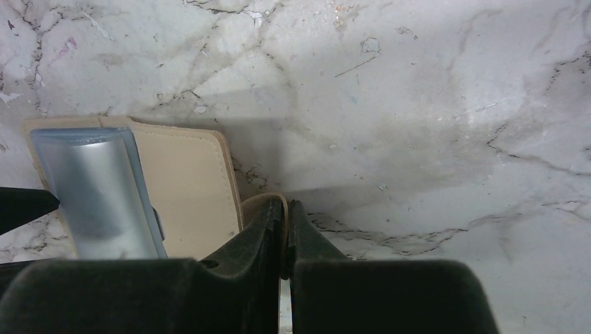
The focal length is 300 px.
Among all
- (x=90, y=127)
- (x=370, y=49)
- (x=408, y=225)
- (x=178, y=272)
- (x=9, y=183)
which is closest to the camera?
(x=178, y=272)

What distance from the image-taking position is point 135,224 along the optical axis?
0.169 metres

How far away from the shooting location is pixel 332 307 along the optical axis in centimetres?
3.1

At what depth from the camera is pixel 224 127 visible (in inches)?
5.75

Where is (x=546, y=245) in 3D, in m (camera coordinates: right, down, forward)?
(0.104, 0.032, 0.125)

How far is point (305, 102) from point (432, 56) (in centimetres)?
5.2

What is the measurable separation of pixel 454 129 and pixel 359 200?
50 mm

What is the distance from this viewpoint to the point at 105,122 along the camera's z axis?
16.4 centimetres

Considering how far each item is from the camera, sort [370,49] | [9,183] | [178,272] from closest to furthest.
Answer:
[178,272], [370,49], [9,183]

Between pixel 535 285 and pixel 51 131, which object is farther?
pixel 51 131

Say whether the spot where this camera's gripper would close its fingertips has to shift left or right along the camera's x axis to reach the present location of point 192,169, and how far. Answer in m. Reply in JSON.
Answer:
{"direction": "left", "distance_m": 0.040}

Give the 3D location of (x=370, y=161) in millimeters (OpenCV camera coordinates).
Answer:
(32, -3, 132)

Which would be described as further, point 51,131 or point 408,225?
point 51,131

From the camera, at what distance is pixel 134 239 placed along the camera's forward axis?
17.2 centimetres

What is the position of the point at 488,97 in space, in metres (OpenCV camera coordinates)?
(0.071, -0.026, 0.111)

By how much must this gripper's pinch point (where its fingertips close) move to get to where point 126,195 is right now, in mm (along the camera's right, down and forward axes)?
(-87, -4, 13)

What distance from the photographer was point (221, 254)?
0.082 metres

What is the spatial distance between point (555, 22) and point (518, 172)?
0.175 ft

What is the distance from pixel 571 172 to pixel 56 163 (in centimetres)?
24.0

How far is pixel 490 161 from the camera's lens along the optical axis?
119mm

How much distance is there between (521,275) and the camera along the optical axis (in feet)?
0.435

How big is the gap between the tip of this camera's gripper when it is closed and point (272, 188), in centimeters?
1.2

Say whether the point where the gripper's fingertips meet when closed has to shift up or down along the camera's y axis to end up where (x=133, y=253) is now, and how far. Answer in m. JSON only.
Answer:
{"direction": "down", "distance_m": 0.031}

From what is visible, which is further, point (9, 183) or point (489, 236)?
point (9, 183)

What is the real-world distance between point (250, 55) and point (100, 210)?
0.120m

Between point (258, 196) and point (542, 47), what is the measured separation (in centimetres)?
12.7

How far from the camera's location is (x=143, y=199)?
0.536 ft
